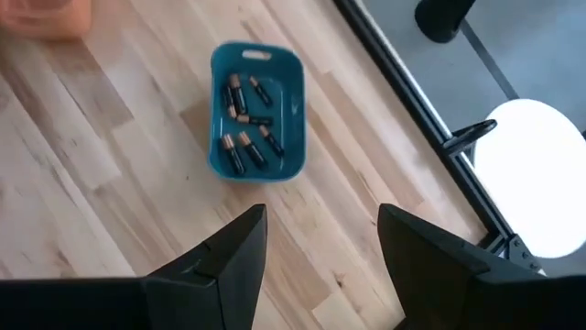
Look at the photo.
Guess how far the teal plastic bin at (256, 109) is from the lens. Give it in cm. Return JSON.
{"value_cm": 38.0}
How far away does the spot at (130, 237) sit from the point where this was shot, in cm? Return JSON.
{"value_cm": 32.4}
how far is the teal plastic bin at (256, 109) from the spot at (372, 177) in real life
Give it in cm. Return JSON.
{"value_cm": 17.9}
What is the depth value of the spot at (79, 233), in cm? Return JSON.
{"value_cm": 31.2}
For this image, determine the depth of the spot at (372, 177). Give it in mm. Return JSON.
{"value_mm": 408}
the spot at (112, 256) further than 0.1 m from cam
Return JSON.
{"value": true}
